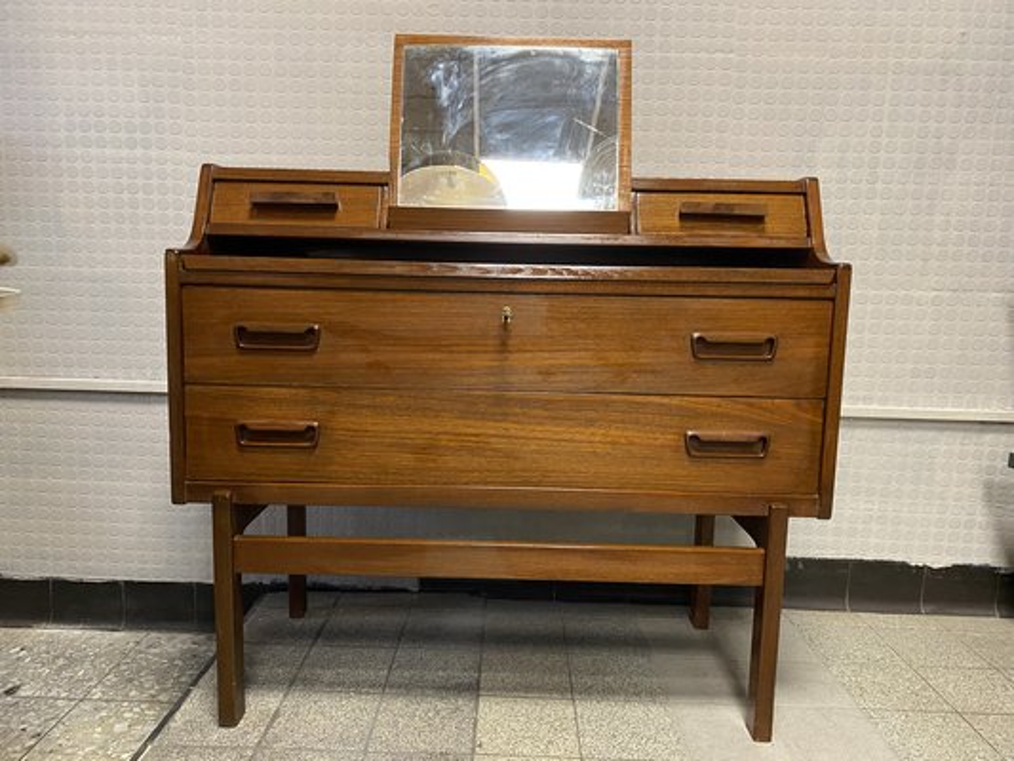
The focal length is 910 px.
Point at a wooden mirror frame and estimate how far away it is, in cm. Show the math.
Position in the image: (507, 214)
Endpoints: (390, 149), (628, 155)
Apparent size = √((628 − 390)² + (155 − 149)²) = 238 px
Actual size ≈ 37.4 cm
Depth = focal length × actual size / apparent size = 910 × 37.4 / 238 = 143.0 cm
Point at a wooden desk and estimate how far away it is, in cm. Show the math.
Position in the image: (503, 383)
Endpoints: (172, 377), (839, 394)
Apparent size = √((839 − 172)² + (394 − 377)²) = 667 px
Actual size ≈ 101.7 cm
Depth = focal length × actual size / apparent size = 910 × 101.7 / 667 = 138.8 cm
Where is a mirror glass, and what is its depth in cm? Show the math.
Position in the image: (508, 126)
Endpoints: (400, 122), (619, 132)
Apparent size = √((619 − 400)² + (132 − 122)²) = 219 px
Actual size ≈ 37.5 cm
Depth = focal length × actual size / apparent size = 910 × 37.5 / 219 = 155.8 cm
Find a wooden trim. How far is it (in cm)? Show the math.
Position in the image: (514, 273)
Endpoints: (183, 267), (834, 278)
Apparent size = √((834 − 183)² + (278 − 267)²) = 651 px
Actual size ≈ 96.9 cm
Depth = focal length × actual size / apparent size = 910 × 96.9 / 651 = 135.5 cm
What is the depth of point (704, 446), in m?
1.383
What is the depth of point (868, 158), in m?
1.805
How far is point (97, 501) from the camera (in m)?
1.887
